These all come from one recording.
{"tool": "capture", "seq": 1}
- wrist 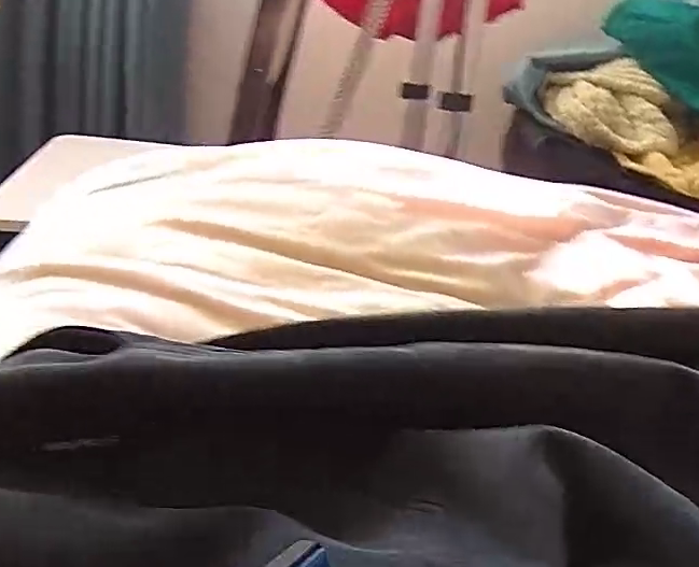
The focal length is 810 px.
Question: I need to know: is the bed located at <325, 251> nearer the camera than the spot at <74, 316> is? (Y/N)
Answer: N

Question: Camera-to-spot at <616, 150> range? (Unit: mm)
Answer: 1382 mm

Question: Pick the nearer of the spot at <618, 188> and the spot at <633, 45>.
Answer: The spot at <618, 188>

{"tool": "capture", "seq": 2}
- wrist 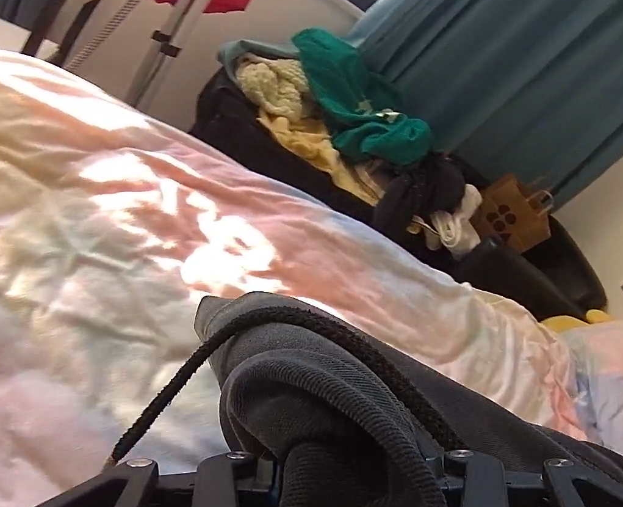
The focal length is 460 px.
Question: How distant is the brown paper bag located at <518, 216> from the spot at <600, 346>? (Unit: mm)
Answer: 756 mm

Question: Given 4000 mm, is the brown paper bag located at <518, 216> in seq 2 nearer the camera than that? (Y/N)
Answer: Y

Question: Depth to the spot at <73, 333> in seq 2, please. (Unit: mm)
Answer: 335 mm

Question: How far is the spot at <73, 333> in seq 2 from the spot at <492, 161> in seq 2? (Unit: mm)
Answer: 1865 mm

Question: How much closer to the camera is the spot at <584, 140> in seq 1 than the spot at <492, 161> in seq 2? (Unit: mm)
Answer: 437 mm

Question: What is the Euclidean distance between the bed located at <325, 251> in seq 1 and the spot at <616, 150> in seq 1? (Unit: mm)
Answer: 1040 mm

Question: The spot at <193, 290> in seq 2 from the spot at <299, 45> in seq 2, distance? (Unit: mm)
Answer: 1180 mm

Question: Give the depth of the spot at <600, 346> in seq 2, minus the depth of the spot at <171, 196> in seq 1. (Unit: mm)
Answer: 519 mm

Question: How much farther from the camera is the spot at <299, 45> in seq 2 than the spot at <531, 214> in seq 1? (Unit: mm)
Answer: 823 mm

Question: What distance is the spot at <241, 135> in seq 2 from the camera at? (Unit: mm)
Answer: 1226 mm

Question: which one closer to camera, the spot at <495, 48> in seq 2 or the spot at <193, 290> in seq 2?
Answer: The spot at <193, 290> in seq 2

